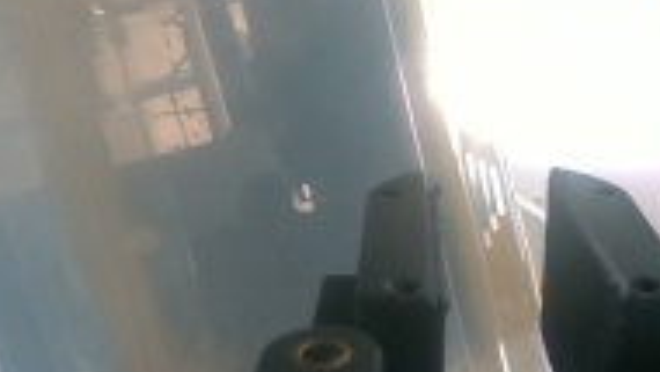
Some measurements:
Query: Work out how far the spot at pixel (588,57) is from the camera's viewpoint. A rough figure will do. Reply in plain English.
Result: The spot at pixel (588,57) lies at roughly 174 cm from the camera.
